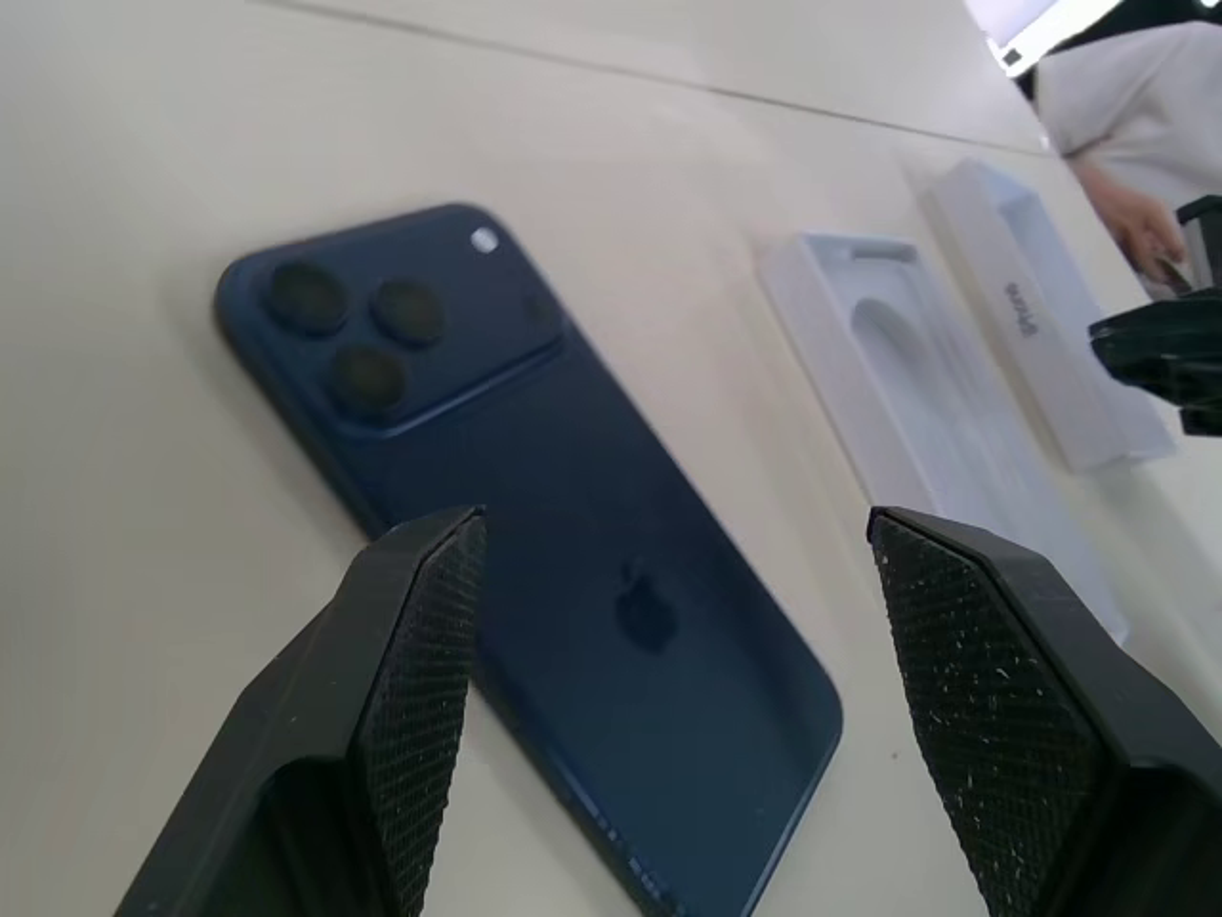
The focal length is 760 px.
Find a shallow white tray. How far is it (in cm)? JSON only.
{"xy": [1041, 306], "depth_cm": 38.7}
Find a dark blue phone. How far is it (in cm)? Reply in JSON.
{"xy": [409, 342], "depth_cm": 16.0}
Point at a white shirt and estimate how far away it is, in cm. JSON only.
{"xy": [1135, 100], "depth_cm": 99.1}
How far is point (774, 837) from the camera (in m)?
0.164
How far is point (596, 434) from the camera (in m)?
0.186
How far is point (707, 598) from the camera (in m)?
0.185
